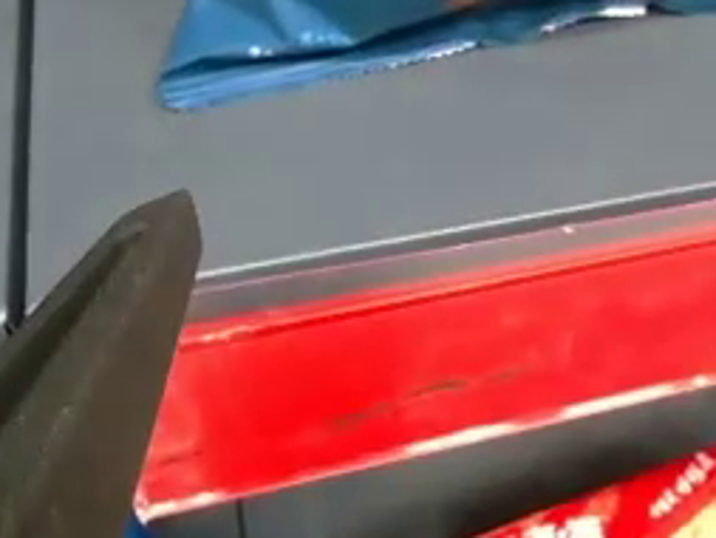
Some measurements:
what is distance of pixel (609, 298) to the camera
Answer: Close to 19.8 cm.
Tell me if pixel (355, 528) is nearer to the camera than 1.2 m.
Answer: yes
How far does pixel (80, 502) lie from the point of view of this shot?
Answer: Depth: 9.2 cm.
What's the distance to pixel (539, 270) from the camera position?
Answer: About 19.2 cm.
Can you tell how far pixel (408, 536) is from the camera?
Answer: Close to 59.9 cm.
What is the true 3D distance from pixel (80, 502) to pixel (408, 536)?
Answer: About 53.3 cm.
